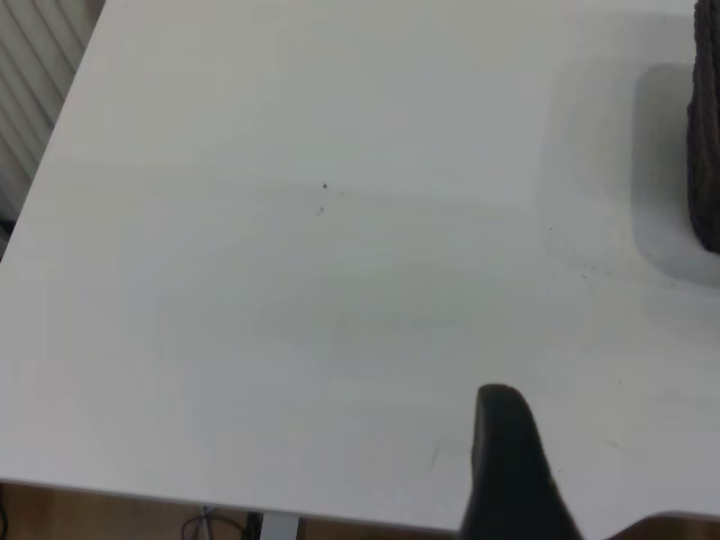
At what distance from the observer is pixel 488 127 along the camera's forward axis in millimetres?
541

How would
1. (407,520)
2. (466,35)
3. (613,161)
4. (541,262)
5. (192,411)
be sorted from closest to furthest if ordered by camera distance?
(407,520)
(192,411)
(541,262)
(613,161)
(466,35)

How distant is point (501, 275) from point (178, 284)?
22.4 cm

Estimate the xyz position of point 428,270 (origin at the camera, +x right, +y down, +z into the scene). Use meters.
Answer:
(0.042, -0.005, 0.481)

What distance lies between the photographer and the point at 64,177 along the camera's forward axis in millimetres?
520

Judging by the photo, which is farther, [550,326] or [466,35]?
[466,35]

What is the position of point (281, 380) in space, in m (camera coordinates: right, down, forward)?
(-0.055, 0.066, 0.443)

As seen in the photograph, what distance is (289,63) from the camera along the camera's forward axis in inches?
22.55

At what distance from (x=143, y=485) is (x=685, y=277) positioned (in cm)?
37.9

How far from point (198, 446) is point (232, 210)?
0.567 feet

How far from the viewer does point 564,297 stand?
472 mm

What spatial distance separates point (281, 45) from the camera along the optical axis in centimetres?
58.2

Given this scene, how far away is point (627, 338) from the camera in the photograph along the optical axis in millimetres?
458

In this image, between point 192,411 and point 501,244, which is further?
point 501,244

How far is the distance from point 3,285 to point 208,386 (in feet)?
0.542

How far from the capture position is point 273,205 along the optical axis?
0.508 meters

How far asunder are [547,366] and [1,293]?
1.213ft

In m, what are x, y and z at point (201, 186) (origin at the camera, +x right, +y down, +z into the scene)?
(-0.123, -0.069, 0.515)

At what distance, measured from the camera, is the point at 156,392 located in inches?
17.31

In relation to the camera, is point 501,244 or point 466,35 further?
point 466,35

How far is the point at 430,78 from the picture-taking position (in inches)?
22.24

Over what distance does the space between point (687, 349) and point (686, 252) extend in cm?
7.5

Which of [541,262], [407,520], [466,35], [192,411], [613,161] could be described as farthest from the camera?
[466,35]
